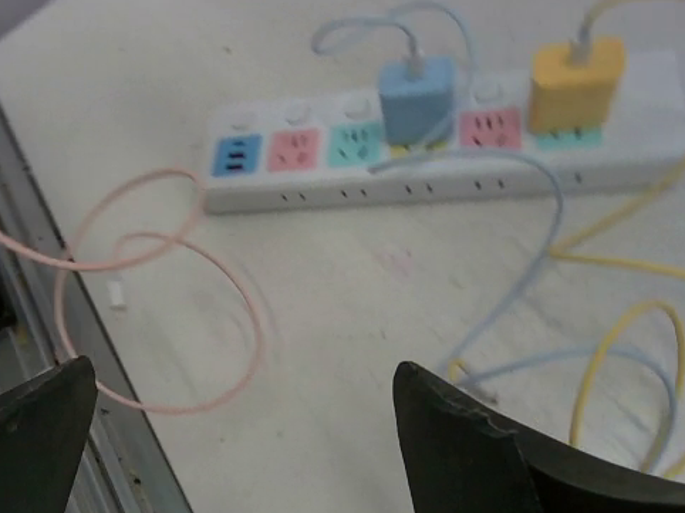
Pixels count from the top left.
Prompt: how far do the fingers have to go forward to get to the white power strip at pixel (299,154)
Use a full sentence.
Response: Ignoring sideways offset, the white power strip at pixel (299,154) is ahead of the fingertips along the approach axis by 0.240 m.

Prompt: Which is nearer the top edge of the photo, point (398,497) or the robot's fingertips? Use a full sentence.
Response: The robot's fingertips are nearer the top of the photo than point (398,497).

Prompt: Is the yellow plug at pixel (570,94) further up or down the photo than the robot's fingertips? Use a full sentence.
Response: In the photo, the yellow plug at pixel (570,94) appears further up.

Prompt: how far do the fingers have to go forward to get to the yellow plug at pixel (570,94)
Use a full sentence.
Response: Ignoring sideways offset, the yellow plug at pixel (570,94) is ahead of the fingertips along the approach axis by 0.193 m.

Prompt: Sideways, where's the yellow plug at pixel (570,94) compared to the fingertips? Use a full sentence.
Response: In the left-right direction, the yellow plug at pixel (570,94) is displaced from the claw by 0.166 m to the right.

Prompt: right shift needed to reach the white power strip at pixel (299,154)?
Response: Yes.

